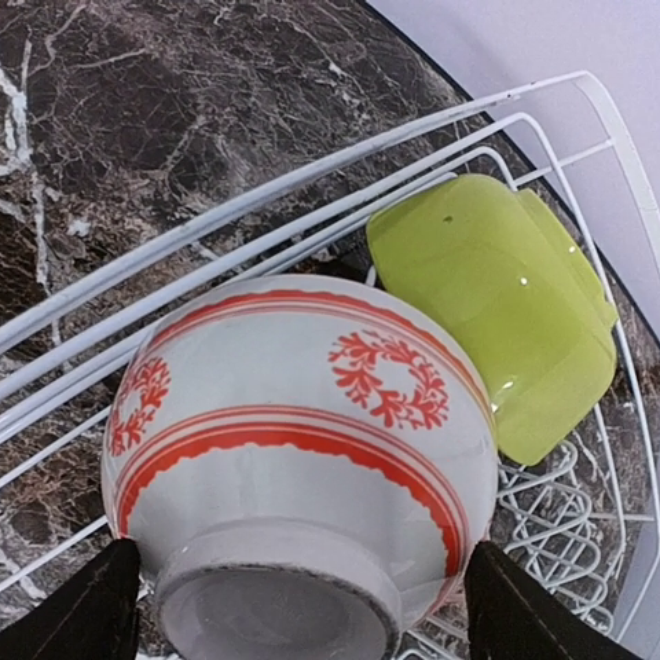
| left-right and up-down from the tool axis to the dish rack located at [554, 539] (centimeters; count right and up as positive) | 19, -18 |
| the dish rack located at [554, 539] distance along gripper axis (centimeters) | 13 |
